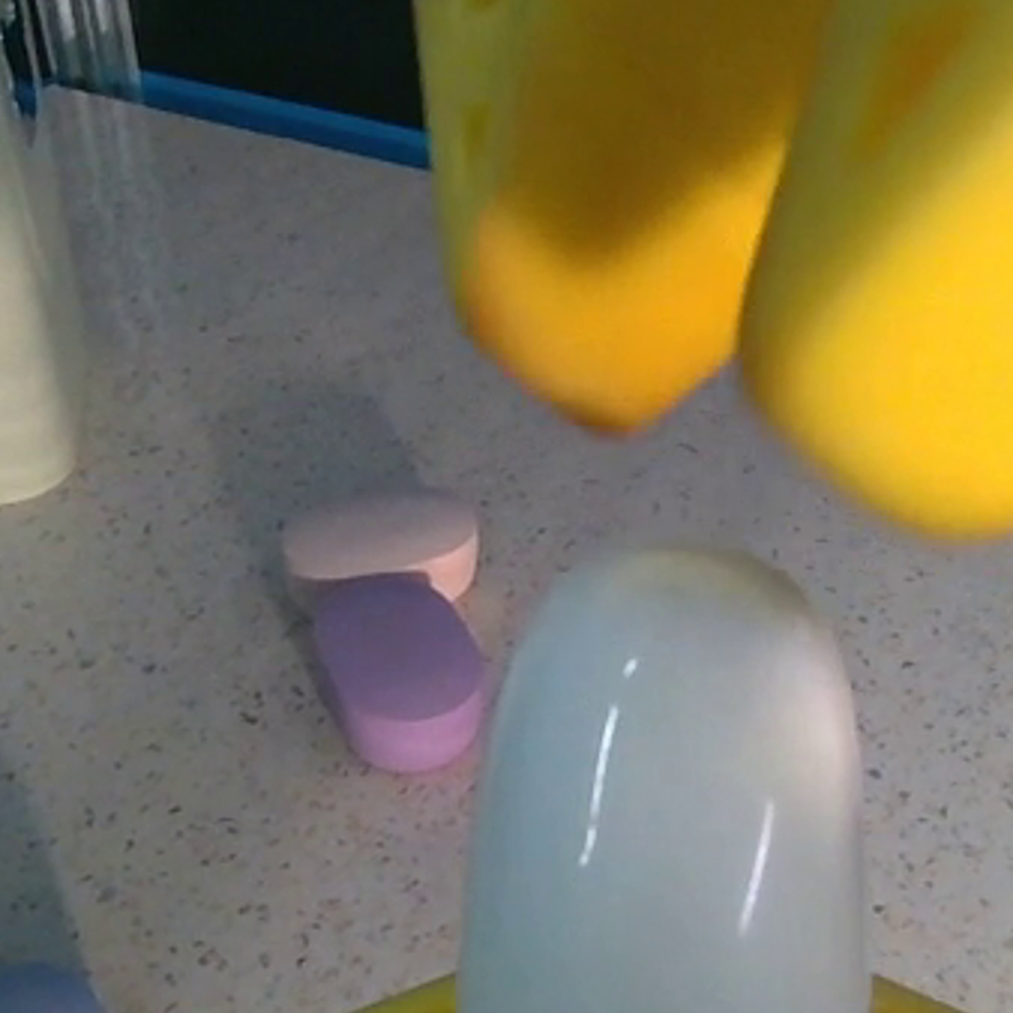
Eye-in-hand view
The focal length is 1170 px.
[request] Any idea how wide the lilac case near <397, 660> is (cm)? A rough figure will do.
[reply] About 4 cm.
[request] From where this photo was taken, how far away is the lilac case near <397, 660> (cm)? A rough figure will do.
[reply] About 31 cm.
